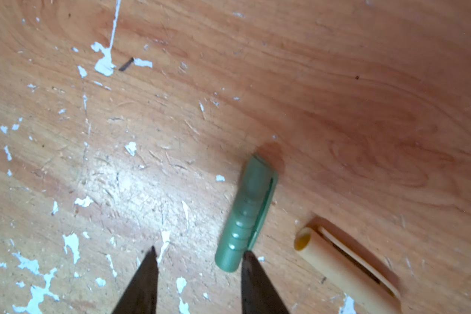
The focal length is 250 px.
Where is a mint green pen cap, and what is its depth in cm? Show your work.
Location: (258, 182)
Edges: (227, 272), (266, 162)
Size in pixels = sqrt((266 - 227)^2 + (272 - 162)^2) = 117 px
Actual size: about 5.8 cm
Distance = focal length * actual size / size in pixels = 250 * 5.8 / 117 = 12.4 cm
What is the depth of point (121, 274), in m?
0.153
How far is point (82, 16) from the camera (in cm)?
13.0
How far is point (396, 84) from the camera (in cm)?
11.2
